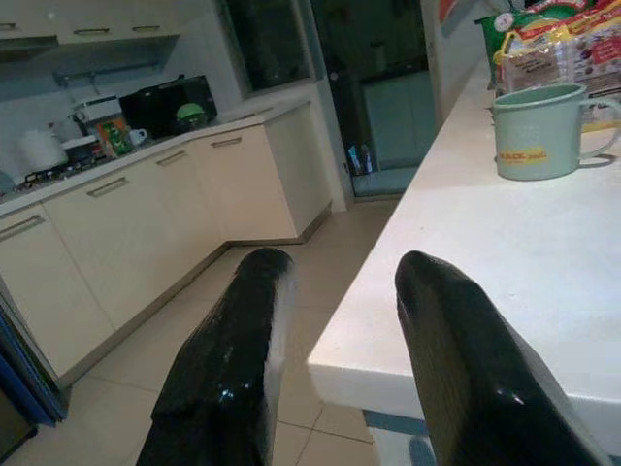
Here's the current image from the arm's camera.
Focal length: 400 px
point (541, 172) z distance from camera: 39.4 cm
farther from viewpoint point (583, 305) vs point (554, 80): point (554, 80)
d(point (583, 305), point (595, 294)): 1.3 cm
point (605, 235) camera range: 28.7 cm
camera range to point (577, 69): 46.3 cm
